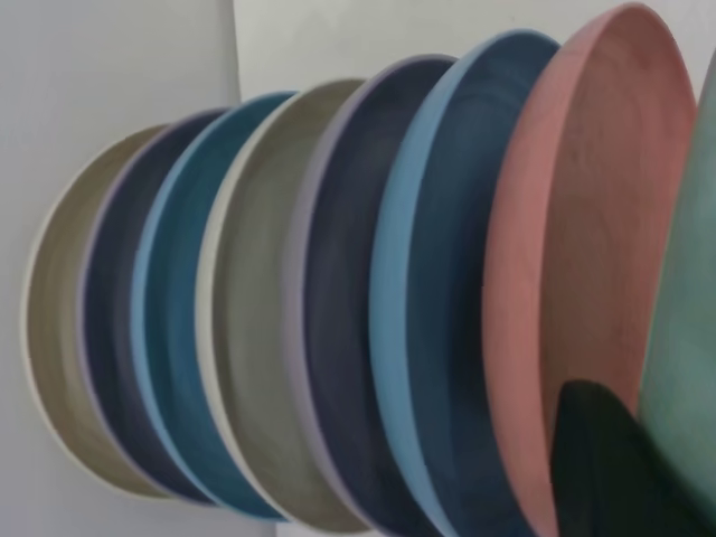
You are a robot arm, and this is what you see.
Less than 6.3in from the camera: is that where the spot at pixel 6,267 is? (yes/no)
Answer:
No
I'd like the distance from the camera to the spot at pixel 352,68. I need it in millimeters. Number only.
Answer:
428
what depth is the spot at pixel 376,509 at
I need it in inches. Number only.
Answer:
9.2
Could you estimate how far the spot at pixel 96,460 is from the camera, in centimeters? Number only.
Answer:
32.7
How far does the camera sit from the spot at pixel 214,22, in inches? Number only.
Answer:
18.0
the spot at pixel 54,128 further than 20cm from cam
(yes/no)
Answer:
Yes
